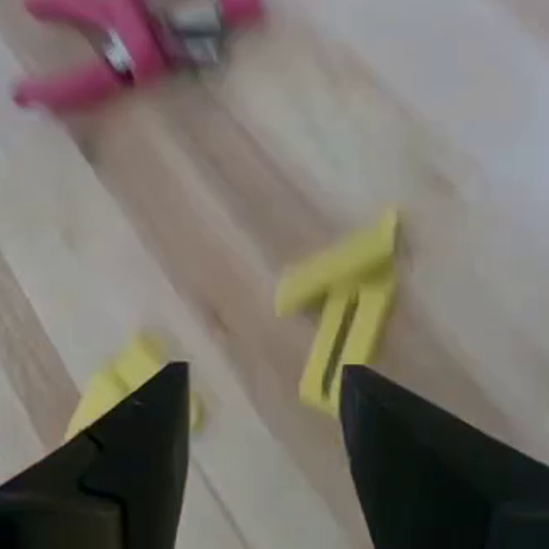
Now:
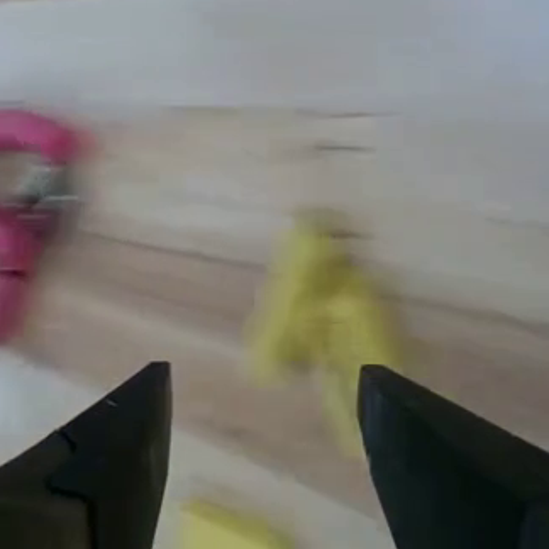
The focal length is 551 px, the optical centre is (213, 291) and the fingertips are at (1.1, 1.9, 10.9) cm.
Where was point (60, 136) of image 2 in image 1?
out of view
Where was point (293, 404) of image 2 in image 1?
[285, 336]
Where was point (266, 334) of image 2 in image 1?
[303, 284]
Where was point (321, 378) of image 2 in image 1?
[316, 331]
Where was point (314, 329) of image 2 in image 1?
[342, 299]
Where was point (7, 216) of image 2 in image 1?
[154, 25]
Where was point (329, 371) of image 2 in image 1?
[329, 331]
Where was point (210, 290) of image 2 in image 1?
[277, 211]
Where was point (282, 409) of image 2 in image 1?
[274, 335]
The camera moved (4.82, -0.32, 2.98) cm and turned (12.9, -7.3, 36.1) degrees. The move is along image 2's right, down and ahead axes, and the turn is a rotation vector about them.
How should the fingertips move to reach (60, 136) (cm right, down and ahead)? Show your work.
Match in image 1: out of view, so can't triangulate
Depth ≈ 23.7 cm
Right of the camera = (x - centre x) * depth / focal length = (60 - 213) * 23.7 / 551 = -6.6 cm
Down from the camera = (y - centre y) * depth / focal length = (136 - 291) * 23.7 / 551 = -6.7 cm
From the fingertips = (right, down, depth) - fingertips = (-6.6, -6.7, 23.7) - (1.1, 1.9, 10.9) = (-7.7, -8.6, 12.8) cm
If I closed now, would that point be between the fingertips? no
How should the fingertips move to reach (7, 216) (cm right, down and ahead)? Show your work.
Match in image 1: (154, 25)
Lens distortion: small
With the camera's turn undone = (154, 25) rotated by (-12.9, 7.3, -36.1) degrees = (125, 218)
Disparity in x = 125 - 7 = 118 px
Pixels from centre = 125 - 213 = -88 px
Depth = (focal length * move right - pixels from centre * move ahead) / disparity = (551 * 4.82 - (-88) * 2.98) / 118 = (2655.82 - (-262.24)) / 118 = 2918.06 / 118 = 24.7 cm
Right of the camera = (x - centre x) * depth / focal length = (7 - 213) * 24.7 / 551 = -9.2 cm
Down from the camera = (y - centre y) * depth / focal length = (216 - 291) * 24.7 / 551 = -3.4 cm
From the fingertips = (right, down, depth) - fingertips = (-9.2, -3.4, 24.7) - (1.1, 1.9, 10.9) = (-10.3, -5.3, 13.8) cm
If I closed now, would that point be between the fingertips? no
